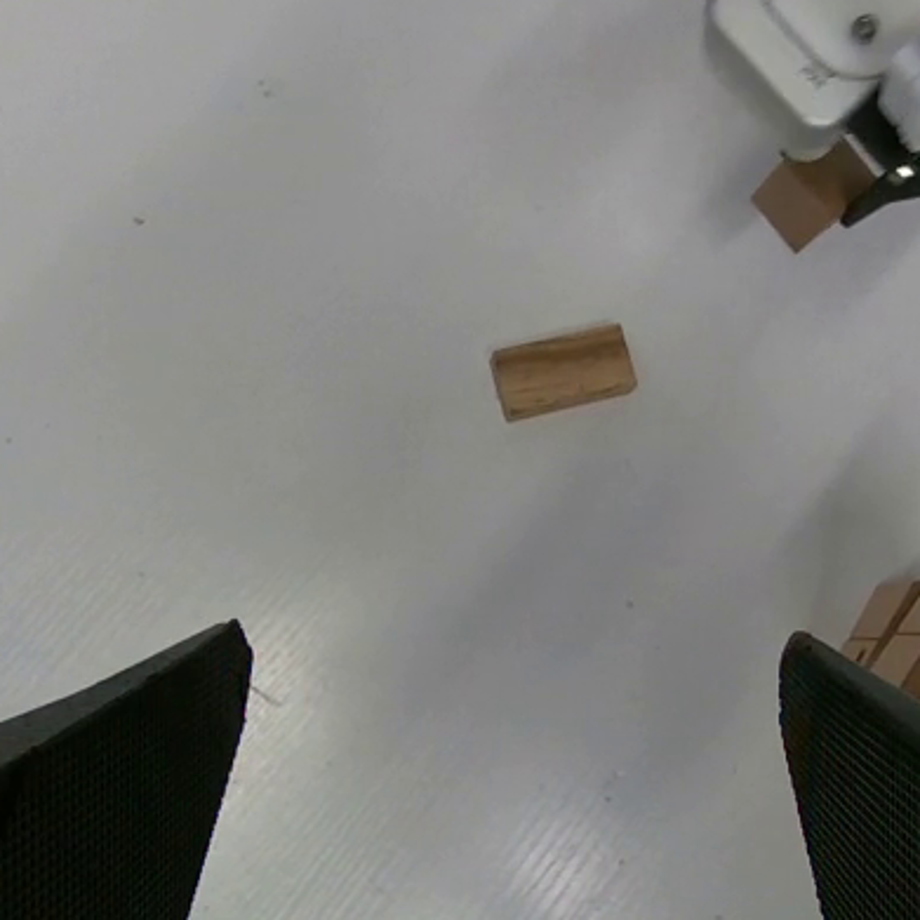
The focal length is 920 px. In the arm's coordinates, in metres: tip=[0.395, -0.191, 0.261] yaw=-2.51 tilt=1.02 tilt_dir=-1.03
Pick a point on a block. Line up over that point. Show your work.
Block: pixel (572, 370)
Spot straight below the gripper: (452, 654)
Error right in the image: about 0.049 m
Error up in the image: about 0.124 m
Image right, in the arm's axes = (cos(yaw), sin(yaw)) = (cos(-2.51), sin(-2.51)) = (-0.807, -0.590)
Image up, in the arm's axes = (-sin(yaw), cos(yaw)) = (0.590, -0.807)
Move = error right * image right + error up * image up = 0.049 * (-0.807, -0.590) + 0.124 * (0.590, -0.807) = (0.034, -0.129) m
Goal = tip + move = (0.395, -0.191) + (0.034, -0.129) = (0.429, -0.320) m
Length of the move = sqrt(0.034^2 + (-0.129)^2) = 0.133 m
Lined up before moving (within 0.02 m)? 0.133 >= 0.02, so no
